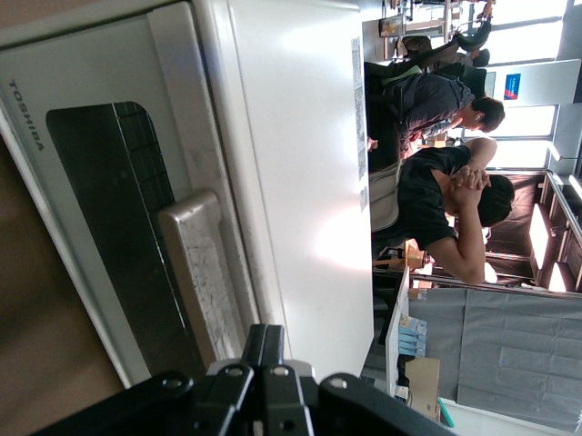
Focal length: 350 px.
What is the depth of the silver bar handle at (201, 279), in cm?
16.8
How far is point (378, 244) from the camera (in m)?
1.515
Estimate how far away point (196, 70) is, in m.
0.138
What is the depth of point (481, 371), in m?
2.811
